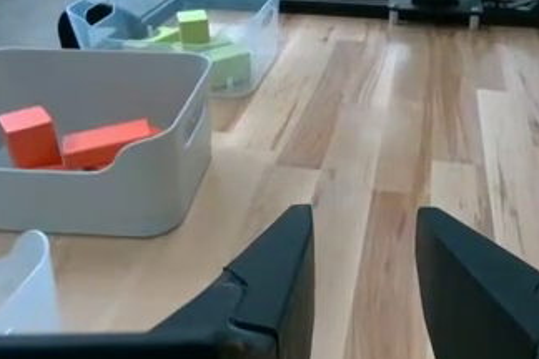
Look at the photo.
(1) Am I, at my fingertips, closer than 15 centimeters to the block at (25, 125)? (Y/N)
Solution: N.
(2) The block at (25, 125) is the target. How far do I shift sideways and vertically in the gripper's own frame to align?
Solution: 21.9 centimeters left, then 5.9 centimeters down.
